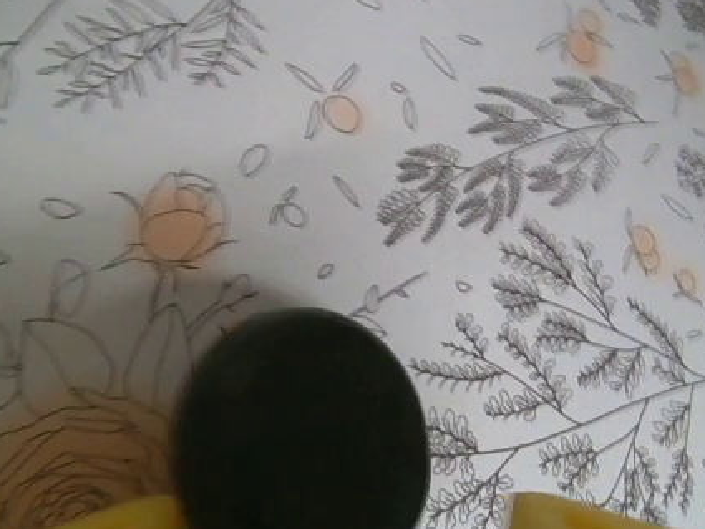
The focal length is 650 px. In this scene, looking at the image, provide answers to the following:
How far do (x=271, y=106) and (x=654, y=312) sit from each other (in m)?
0.122

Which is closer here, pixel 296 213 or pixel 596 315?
pixel 296 213

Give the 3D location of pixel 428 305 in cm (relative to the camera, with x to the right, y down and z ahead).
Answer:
(1.7, 1.0, 14.8)

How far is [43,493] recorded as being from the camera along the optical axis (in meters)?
0.103

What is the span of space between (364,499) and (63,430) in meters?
0.053

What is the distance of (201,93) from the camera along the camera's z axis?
13.3cm

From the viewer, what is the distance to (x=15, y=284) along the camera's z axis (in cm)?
10.8

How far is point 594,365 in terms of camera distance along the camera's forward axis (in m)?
0.169

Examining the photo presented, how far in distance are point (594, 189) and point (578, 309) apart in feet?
0.120

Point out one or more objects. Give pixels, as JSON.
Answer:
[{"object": "round black disc", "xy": [302, 450]}]

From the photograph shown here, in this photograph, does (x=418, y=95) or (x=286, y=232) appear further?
(x=418, y=95)

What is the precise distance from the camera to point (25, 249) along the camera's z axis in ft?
0.361

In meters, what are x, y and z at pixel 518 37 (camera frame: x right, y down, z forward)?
(0.046, -0.063, 0.183)

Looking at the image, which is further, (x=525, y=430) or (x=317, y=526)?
(x=525, y=430)

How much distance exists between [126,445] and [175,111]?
65mm

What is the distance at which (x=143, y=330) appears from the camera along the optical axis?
0.382 ft

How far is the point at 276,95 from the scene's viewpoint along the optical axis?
0.141 metres

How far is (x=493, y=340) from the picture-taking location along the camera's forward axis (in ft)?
0.507
